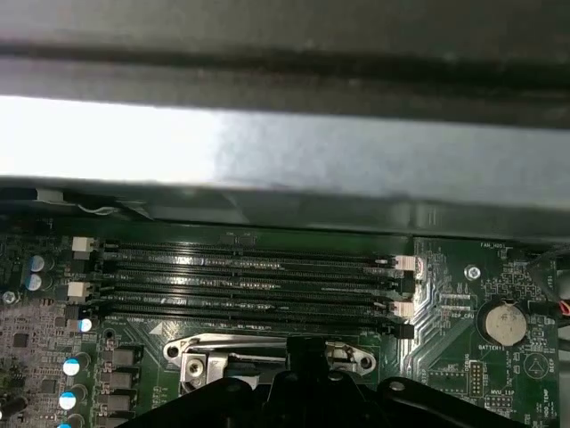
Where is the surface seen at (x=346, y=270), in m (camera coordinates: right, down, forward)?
(0.031, 0.026, 0.174)

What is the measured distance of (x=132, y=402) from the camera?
165mm

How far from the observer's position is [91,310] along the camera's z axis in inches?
6.26

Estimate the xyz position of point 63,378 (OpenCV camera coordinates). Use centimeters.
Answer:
(-10.6, 7.7, 16.9)

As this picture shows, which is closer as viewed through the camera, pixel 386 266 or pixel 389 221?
pixel 389 221

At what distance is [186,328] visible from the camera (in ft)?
0.562

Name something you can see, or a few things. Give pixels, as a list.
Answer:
- case wall (285, 151)

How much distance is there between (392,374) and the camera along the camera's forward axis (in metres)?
0.171

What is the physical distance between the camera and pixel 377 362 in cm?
17.2

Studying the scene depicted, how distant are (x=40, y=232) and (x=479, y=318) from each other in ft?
0.733

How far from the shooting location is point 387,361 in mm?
171

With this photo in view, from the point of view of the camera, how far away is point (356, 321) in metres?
0.172

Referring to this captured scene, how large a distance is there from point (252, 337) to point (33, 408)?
11.0cm

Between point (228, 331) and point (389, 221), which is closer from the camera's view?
point (389, 221)

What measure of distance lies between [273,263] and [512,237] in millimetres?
118

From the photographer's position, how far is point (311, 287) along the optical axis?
0.173 meters

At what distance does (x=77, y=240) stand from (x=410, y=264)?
0.495 feet
